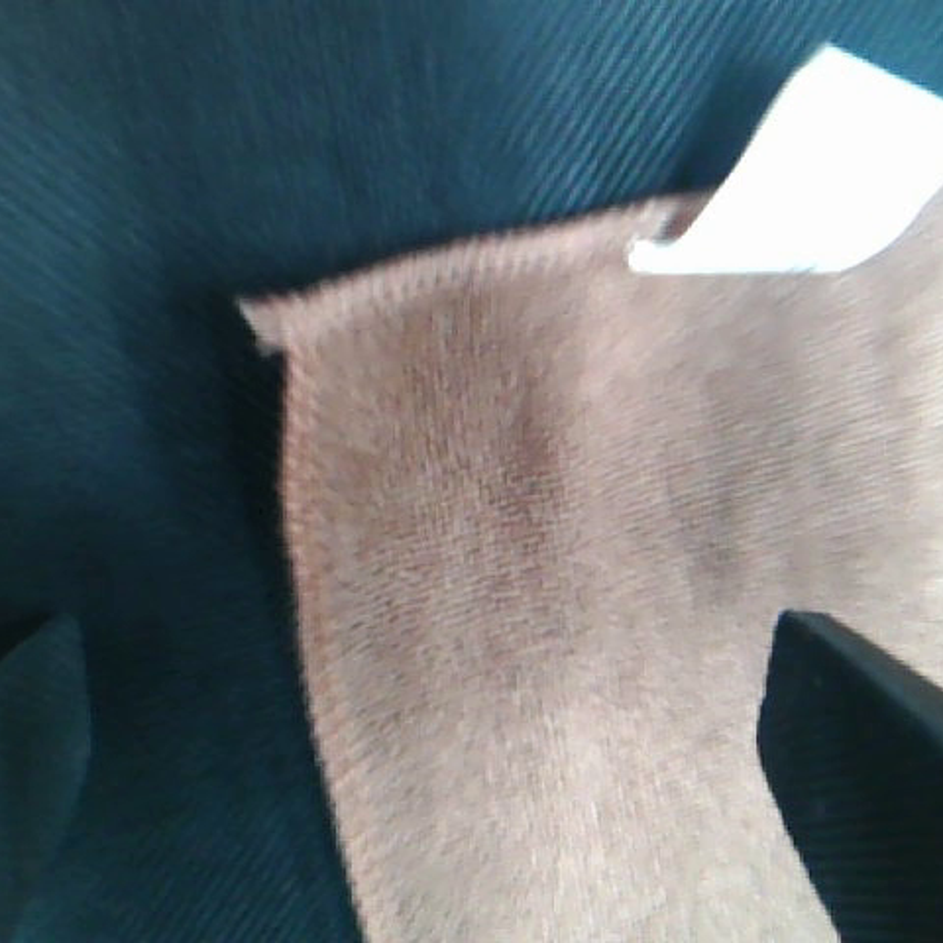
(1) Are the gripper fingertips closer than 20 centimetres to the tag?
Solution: yes
